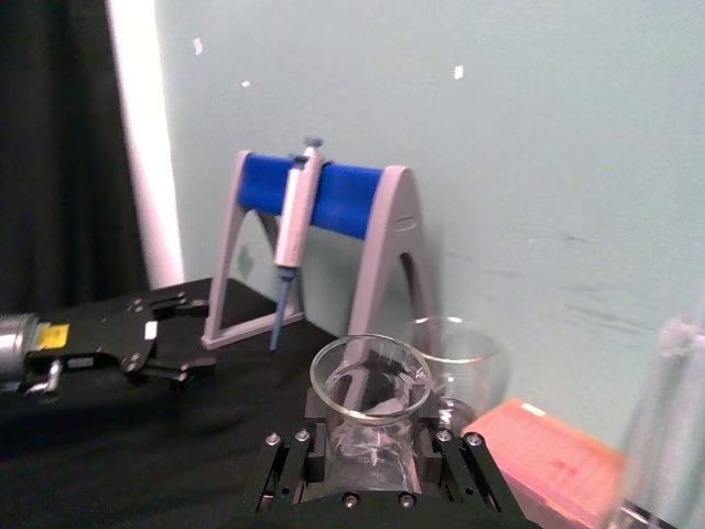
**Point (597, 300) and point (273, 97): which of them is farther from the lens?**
Point (273, 97)

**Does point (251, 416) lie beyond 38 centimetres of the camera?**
Yep

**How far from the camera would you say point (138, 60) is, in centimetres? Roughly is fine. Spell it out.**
Ninety-four centimetres

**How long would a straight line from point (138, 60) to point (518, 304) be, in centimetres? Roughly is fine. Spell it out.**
Ninety-four centimetres

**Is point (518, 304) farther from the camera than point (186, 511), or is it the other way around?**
Point (518, 304)

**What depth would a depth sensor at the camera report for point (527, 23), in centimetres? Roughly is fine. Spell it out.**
Thirty-six centimetres

